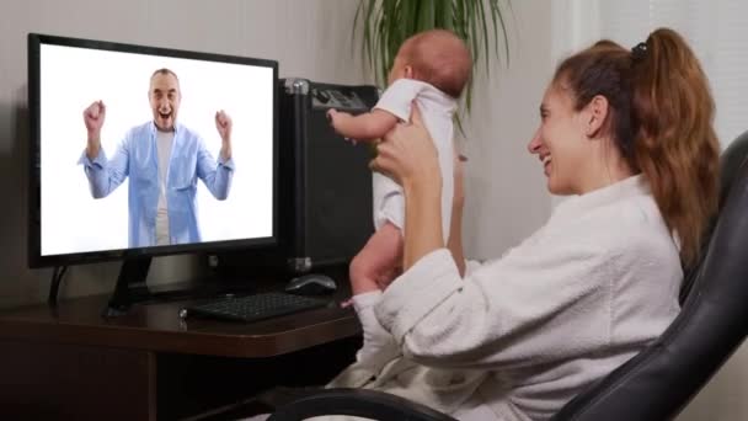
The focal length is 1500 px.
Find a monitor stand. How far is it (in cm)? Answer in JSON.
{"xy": [147, 296], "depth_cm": 265.0}
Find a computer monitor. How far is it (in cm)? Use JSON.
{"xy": [149, 152], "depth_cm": 256.7}
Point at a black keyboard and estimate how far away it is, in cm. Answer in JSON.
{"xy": [254, 307], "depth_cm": 244.6}
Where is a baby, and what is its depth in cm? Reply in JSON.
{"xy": [436, 101], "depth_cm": 234.9}
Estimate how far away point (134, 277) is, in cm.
264.7
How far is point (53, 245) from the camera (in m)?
2.421
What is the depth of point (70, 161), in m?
2.437
